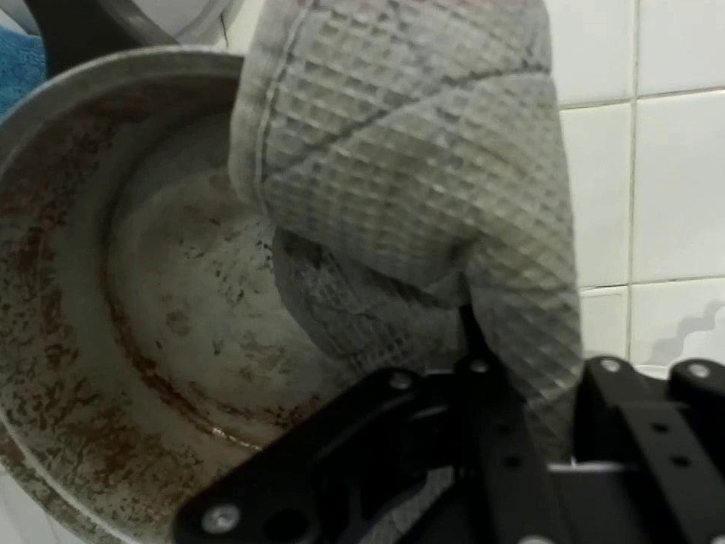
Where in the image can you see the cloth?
[408,152]

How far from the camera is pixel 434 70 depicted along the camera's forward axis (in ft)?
0.336

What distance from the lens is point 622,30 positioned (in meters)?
0.290

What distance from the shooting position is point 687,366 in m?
0.118

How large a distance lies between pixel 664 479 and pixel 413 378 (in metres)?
0.054

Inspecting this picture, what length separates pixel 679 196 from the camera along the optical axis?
1.030ft

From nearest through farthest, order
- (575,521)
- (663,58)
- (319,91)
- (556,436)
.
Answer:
(575,521), (319,91), (556,436), (663,58)

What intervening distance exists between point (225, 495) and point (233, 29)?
29.2cm

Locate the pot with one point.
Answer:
(53, 301)

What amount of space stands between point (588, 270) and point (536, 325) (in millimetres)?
248

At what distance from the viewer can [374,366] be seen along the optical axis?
15.5cm

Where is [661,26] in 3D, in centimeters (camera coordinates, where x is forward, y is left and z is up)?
(28.7, -16.0, 13.2)

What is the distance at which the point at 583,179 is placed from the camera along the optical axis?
31.9 cm

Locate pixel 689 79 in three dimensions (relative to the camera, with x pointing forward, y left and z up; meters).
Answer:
(0.293, -0.180, 0.106)

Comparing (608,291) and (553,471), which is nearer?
(553,471)

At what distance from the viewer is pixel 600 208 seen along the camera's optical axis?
1.057 feet

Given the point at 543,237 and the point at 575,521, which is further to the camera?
the point at 543,237

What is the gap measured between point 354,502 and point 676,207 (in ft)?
0.966

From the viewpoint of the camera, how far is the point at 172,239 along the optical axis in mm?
205
